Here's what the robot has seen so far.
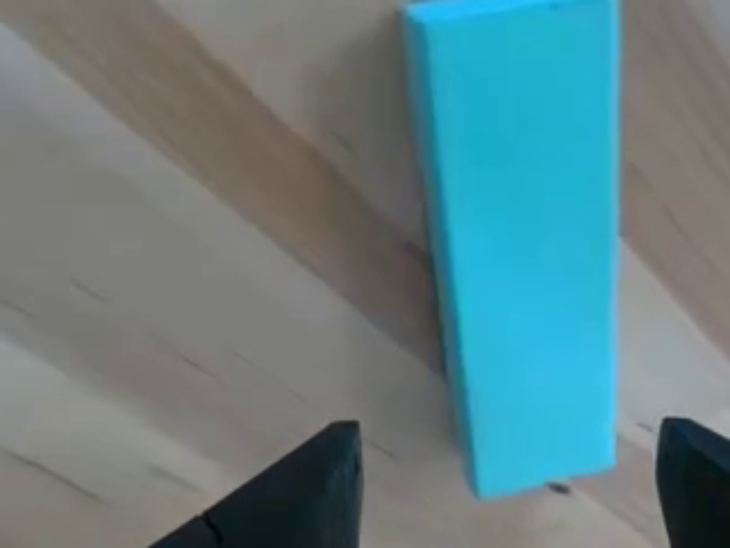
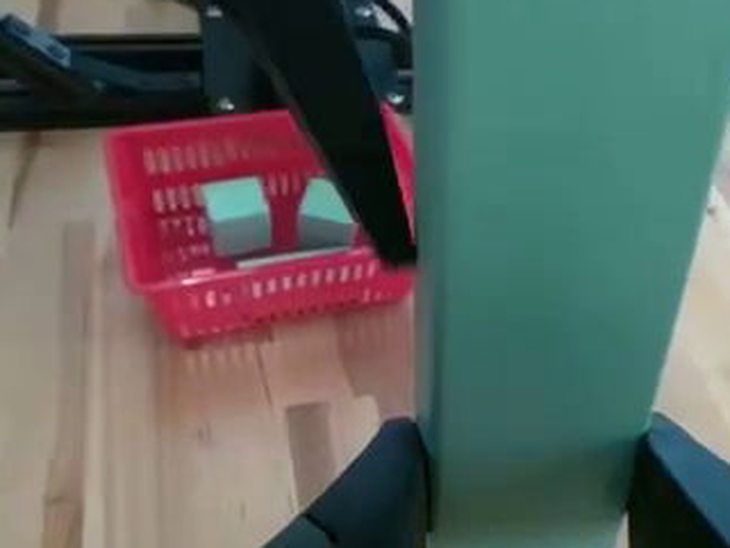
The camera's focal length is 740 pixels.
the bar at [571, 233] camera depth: 7.5 cm.
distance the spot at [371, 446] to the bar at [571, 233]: 3.9 cm.
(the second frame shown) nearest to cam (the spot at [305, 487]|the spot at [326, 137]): The spot at [326, 137].
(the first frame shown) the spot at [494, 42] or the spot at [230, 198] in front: The spot at [494, 42].
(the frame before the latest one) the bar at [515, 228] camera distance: 11.6 cm.
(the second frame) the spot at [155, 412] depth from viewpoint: 35.6 cm.
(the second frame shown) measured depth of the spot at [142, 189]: 41.6 cm.
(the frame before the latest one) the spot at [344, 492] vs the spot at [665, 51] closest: The spot at [344, 492].
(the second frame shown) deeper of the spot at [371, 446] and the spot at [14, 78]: The spot at [14, 78].
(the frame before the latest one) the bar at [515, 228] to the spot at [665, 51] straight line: 4.2 cm.
